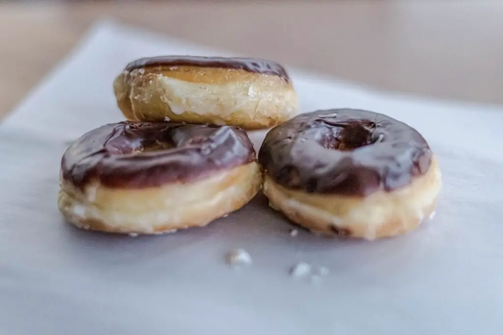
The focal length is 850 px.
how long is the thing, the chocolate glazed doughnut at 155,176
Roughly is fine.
9 cm.

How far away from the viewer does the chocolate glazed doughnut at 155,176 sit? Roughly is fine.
37 cm.

